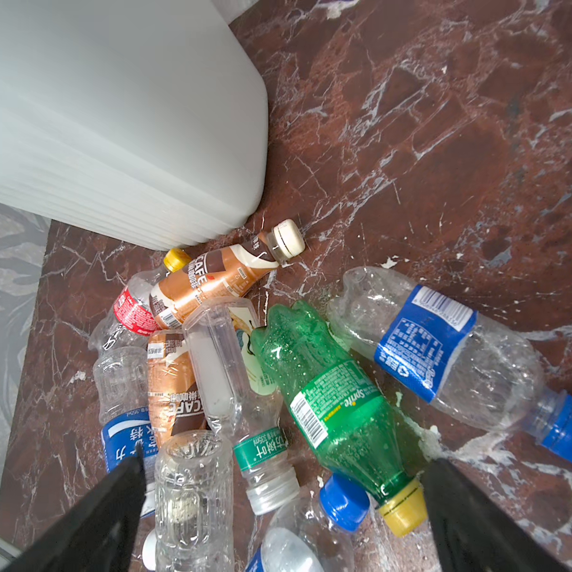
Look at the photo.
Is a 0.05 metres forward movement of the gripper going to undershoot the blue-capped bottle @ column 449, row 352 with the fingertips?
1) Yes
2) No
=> 1) Yes
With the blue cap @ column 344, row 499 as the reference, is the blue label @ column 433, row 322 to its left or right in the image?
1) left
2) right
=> 2) right
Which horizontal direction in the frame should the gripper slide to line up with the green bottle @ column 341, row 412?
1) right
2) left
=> 1) right
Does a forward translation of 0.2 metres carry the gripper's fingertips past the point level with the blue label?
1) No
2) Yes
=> 2) Yes
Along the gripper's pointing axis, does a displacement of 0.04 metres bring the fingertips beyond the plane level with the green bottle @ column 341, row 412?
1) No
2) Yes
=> 1) No
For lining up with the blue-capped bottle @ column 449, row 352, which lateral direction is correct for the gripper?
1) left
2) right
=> 2) right
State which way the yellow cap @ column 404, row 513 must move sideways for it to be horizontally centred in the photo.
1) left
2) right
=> 1) left
